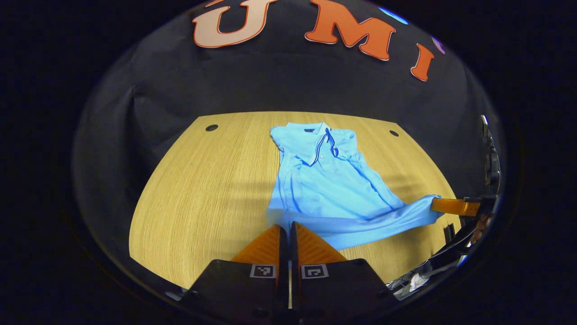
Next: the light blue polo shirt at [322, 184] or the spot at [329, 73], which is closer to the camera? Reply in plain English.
It looks like the light blue polo shirt at [322, 184] is nearer.
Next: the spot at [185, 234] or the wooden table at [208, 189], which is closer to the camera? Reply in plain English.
It looks like the spot at [185, 234] is nearer.
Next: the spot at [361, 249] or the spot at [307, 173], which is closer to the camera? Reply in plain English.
It looks like the spot at [361, 249] is nearer.
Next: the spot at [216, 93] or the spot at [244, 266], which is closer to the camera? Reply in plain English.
It looks like the spot at [244, 266] is nearer.
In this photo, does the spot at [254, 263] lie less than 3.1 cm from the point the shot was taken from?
No
